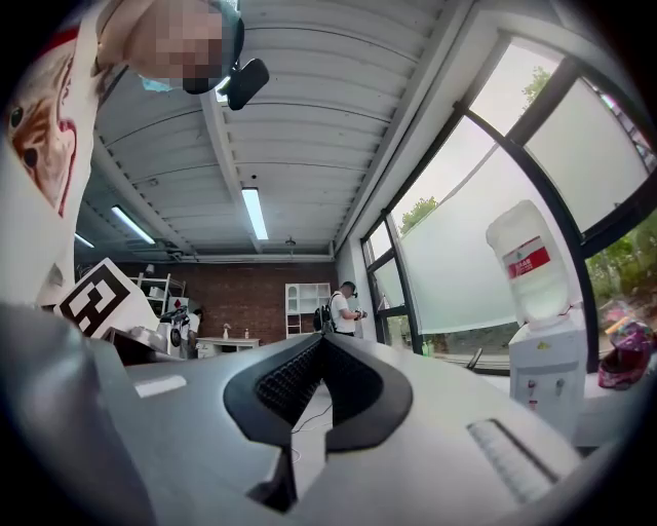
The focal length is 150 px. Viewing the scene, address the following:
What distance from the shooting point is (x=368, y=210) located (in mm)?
2154

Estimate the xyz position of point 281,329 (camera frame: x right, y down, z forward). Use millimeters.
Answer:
(-886, 1459, 2992)

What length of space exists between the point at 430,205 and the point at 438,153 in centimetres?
55.1

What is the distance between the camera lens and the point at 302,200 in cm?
225.8

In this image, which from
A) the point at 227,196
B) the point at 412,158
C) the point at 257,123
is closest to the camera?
the point at 257,123

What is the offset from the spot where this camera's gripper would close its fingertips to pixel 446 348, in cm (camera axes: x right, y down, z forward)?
(121.2, 83.9, 107.0)

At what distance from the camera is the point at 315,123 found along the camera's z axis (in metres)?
1.25

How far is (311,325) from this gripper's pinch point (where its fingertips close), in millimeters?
3236

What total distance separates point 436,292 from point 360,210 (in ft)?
5.07

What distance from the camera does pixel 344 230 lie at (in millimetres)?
2840

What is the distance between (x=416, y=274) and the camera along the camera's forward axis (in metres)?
1.65

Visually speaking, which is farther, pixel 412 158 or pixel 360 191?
pixel 360 191

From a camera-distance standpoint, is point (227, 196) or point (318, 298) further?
point (318, 298)

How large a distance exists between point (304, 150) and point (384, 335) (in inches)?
110.30

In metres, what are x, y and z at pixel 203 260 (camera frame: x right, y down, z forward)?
(-2.697, 0.034, 2.955)

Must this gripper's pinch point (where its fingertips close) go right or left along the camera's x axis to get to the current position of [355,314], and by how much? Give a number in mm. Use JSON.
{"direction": "right", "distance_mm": 380}

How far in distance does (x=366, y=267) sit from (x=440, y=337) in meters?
1.64

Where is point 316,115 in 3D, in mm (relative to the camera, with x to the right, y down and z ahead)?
(-75, -1376, 1172)

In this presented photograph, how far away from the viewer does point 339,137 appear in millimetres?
1404

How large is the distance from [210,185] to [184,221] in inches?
45.47

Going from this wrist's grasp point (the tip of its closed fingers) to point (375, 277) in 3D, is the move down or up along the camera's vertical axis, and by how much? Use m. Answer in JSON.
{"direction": "down", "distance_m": 0.277}

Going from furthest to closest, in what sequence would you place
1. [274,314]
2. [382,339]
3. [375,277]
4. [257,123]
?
[274,314]
[375,277]
[382,339]
[257,123]

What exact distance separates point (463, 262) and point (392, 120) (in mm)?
1517

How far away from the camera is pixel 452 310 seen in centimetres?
115.7

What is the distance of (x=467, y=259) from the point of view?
3.340ft

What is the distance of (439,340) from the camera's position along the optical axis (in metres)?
1.27

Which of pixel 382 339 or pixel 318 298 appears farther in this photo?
pixel 318 298
